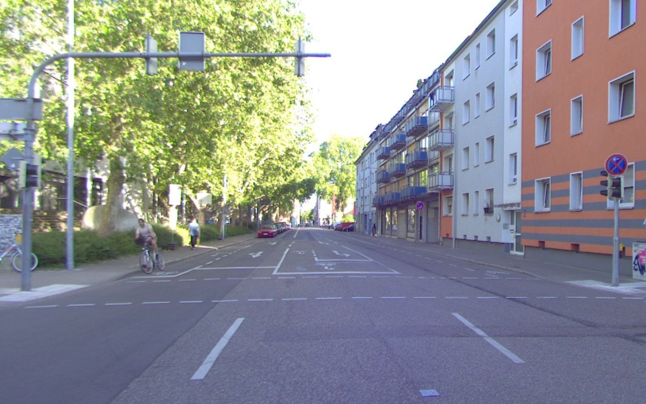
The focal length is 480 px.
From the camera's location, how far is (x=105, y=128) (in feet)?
87.0

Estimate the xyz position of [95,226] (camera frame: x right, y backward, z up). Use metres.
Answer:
(-10.32, -23.40, -1.10)

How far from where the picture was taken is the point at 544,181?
2008cm

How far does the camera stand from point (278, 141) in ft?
158

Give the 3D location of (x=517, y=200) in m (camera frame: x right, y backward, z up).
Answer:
(9.23, -22.09, 0.09)

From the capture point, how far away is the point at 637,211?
1379 centimetres

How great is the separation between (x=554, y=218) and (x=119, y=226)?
19.4 m

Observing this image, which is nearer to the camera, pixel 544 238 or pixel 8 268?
pixel 8 268

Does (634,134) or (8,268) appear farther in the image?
(8,268)

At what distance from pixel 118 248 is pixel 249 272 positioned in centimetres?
763

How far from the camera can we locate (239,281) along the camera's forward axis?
42.8 feet

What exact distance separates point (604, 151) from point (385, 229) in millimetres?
43072

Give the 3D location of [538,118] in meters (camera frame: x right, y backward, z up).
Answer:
(9.33, -20.17, 3.49)

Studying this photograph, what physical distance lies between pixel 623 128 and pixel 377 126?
55.1 meters

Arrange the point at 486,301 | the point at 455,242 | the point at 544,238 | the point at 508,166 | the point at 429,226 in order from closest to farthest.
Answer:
the point at 486,301 < the point at 544,238 < the point at 508,166 < the point at 455,242 < the point at 429,226

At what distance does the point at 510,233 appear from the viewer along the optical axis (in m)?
23.4

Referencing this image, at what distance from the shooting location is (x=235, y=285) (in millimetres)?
12264

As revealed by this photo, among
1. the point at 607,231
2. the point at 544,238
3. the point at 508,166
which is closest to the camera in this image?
the point at 607,231

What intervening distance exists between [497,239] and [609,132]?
9.84m

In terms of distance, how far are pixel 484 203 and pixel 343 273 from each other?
14.2 m

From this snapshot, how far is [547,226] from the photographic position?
62.7 ft

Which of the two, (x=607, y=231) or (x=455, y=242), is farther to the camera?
(x=455, y=242)

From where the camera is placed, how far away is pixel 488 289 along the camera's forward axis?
11.3 metres
